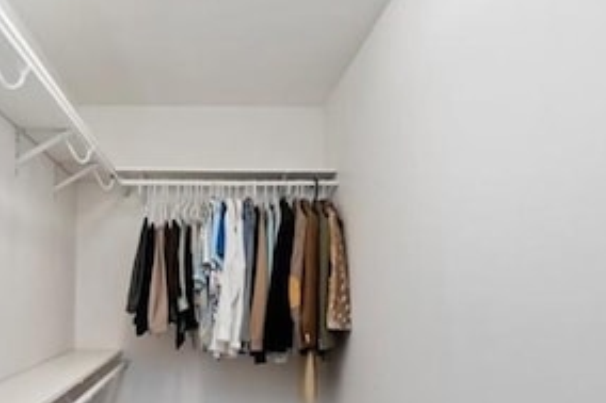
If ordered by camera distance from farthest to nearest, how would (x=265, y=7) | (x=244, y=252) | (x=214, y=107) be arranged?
(x=214, y=107), (x=244, y=252), (x=265, y=7)

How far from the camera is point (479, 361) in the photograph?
4.32ft

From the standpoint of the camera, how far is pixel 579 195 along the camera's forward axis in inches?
41.7

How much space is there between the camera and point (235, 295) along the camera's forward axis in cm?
241

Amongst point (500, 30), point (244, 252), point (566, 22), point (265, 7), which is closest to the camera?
point (566, 22)

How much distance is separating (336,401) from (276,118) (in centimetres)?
166

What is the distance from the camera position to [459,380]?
1390mm

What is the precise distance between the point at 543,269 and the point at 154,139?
7.64 ft

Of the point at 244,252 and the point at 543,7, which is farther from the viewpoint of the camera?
the point at 244,252

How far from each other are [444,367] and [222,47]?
166 centimetres

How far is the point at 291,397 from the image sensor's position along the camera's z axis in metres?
2.84

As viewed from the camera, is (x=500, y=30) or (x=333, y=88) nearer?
(x=500, y=30)

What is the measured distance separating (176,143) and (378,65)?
4.26 feet

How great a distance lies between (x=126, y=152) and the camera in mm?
2888

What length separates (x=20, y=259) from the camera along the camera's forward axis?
1.93 m

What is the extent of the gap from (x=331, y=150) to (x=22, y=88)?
1710 millimetres

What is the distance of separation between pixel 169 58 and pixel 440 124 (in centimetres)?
138

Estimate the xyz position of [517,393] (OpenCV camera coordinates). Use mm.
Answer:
(454, 436, 1159)

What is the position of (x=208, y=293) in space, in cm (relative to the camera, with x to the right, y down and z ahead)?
(-51, 48, 246)

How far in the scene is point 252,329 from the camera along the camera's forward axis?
2362 millimetres

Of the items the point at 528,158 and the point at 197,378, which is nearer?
the point at 528,158

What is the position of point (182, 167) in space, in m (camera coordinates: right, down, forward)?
(-0.73, -0.18, 2.88)

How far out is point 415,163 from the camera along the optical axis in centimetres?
178
